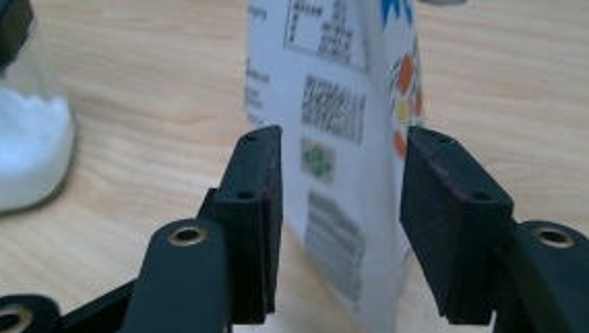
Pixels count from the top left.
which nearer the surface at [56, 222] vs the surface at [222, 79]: The surface at [56, 222].
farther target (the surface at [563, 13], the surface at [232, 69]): The surface at [563, 13].
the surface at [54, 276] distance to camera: 17.6 cm.
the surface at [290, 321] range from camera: 15.7 cm.
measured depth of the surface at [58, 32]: 35.7 cm.
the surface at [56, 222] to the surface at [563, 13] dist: 39.0 cm.
